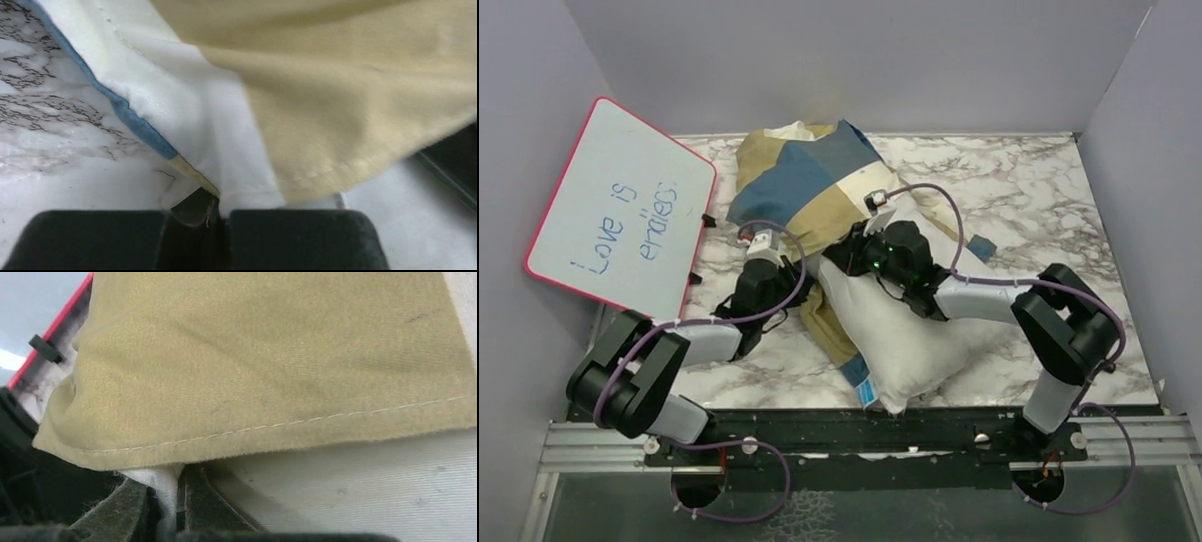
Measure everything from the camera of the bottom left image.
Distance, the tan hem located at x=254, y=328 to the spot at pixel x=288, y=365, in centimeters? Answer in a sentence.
In the real scene, the tan hem located at x=254, y=328 and the spot at pixel x=288, y=365 are separated by 1.2cm, point to point.
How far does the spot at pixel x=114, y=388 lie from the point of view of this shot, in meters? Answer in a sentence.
In this image, the depth of the spot at pixel x=114, y=388 is roughly 0.104m.
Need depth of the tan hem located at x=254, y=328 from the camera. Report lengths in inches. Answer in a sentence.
The z-distance from the camera to the tan hem located at x=254, y=328 is 3.7in.
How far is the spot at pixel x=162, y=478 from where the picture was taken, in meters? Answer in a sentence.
Seen from the camera, the spot at pixel x=162, y=478 lies at a depth of 0.102m.
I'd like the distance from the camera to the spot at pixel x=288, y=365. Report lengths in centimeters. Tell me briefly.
The depth of the spot at pixel x=288, y=365 is 9.0cm.
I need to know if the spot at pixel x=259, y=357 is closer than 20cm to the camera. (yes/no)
yes
